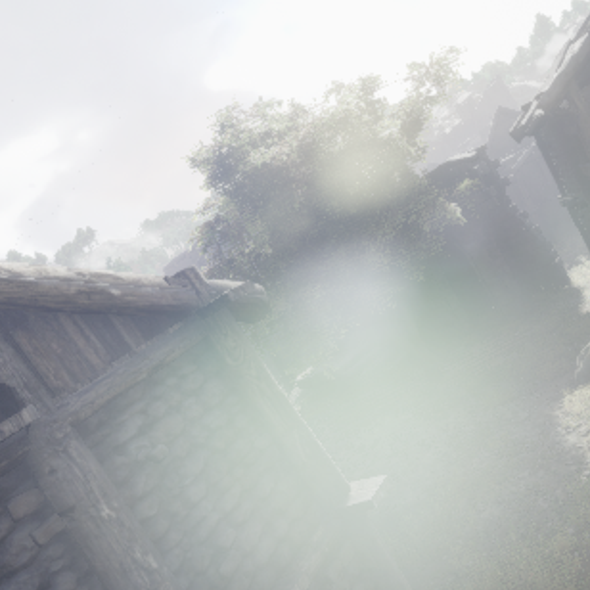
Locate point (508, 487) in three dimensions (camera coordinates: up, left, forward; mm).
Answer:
(-3807, -4346, 12463)

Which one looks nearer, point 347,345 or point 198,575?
point 198,575

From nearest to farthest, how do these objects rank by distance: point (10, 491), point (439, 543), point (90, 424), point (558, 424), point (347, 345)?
point (10, 491)
point (90, 424)
point (439, 543)
point (558, 424)
point (347, 345)

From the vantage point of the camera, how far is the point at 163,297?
7190mm

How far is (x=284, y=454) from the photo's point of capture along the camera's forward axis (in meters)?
7.66

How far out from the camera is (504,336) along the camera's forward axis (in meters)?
22.2

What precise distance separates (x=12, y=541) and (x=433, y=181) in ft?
64.1

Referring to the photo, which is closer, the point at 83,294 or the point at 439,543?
the point at 83,294

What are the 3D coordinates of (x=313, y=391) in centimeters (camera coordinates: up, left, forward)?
(-417, -96, 2821)

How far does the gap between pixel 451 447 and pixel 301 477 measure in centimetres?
893

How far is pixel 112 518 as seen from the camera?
5902mm

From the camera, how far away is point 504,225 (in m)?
25.7

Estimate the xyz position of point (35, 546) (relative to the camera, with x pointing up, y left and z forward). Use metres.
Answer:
(-2.03, 2.10, 5.60)

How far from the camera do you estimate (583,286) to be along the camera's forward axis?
79.7 ft

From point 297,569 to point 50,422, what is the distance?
10.3 feet

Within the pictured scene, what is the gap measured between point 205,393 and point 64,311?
1.80 m

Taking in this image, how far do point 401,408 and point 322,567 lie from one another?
12489mm

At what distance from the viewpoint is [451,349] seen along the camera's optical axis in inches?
949

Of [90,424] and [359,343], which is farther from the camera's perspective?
[359,343]

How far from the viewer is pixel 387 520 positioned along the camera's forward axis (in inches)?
547

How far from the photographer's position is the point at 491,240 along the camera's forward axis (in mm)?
22987

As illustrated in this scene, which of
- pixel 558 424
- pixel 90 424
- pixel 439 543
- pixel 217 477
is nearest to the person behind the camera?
pixel 90 424

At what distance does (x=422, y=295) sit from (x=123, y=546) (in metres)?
21.7
